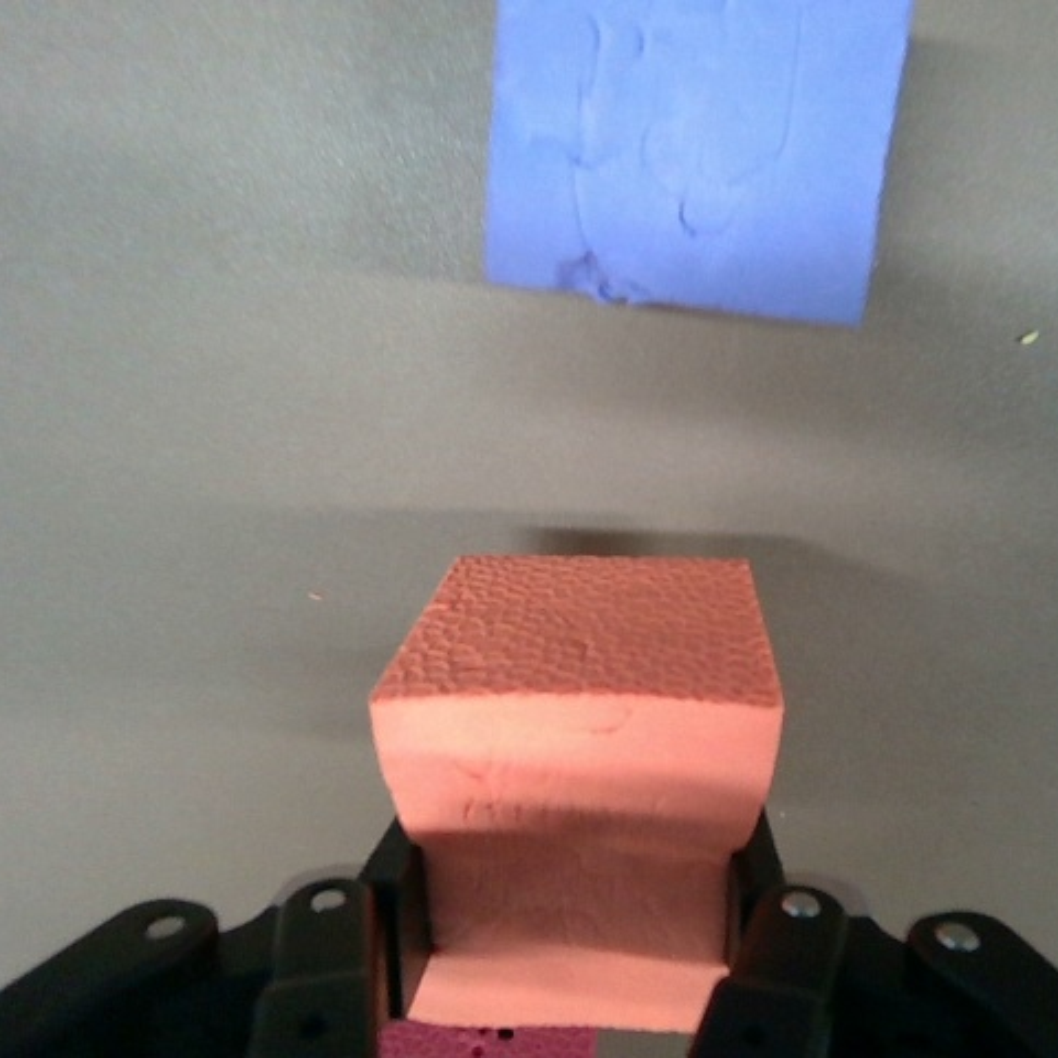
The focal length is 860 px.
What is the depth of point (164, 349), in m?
0.20
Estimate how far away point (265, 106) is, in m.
0.18
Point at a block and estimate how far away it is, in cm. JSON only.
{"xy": [580, 710], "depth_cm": 12.2}
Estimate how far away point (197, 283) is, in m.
0.20
